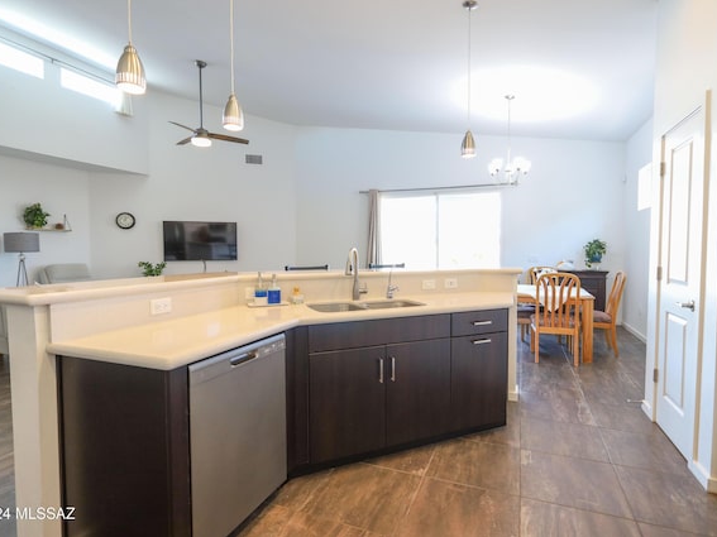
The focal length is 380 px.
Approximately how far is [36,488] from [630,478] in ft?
8.97

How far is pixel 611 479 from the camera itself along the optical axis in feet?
6.45

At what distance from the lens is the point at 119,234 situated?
641cm

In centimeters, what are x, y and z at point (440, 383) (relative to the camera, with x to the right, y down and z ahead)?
(50, 70, 231)

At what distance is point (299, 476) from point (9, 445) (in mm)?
1901

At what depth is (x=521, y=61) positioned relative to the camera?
3.70 metres

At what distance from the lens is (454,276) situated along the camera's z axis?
2.96 m

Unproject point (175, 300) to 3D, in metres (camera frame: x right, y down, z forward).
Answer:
(-0.94, 0.16, 1.99)

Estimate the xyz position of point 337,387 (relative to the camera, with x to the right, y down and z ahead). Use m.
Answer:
(-0.11, 0.64, 2.05)

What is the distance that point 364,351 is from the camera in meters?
2.10

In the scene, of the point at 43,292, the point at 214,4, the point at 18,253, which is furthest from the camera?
the point at 18,253

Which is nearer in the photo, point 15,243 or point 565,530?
point 565,530

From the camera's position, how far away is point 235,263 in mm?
6760

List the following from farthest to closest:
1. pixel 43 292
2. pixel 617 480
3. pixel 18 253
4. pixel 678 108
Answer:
pixel 18 253 → pixel 678 108 → pixel 617 480 → pixel 43 292

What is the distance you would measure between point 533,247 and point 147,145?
21.3ft

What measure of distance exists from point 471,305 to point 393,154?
4889 mm

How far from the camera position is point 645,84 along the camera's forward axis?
12.9ft

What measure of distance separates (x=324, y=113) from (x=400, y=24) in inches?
112

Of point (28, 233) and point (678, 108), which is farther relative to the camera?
point (28, 233)

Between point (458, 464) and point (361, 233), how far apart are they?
16.7 ft

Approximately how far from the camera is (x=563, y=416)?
2718 mm

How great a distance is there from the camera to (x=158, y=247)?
646cm

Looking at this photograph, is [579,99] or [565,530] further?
[579,99]
